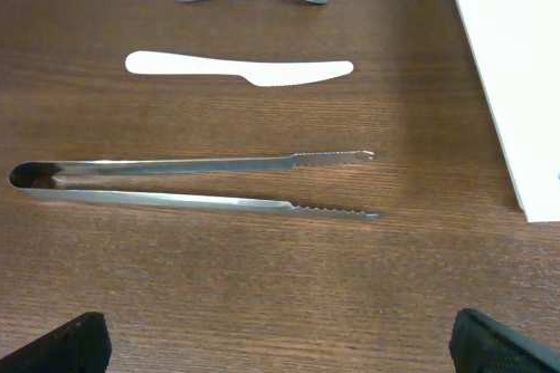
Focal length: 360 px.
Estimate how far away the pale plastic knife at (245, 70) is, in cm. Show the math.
True size ≈ 16.9 cm
Edges: (125, 64), (338, 76)
Size in pixels = sqrt((338 - 125)^2 + (76 - 64)^2) = 213 px
Distance = focal length * true size / size in pixels = 360 * 16.9 / 213 = 28.6 cm
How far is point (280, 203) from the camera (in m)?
0.218
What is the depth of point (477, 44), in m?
0.197
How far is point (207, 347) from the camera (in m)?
0.186
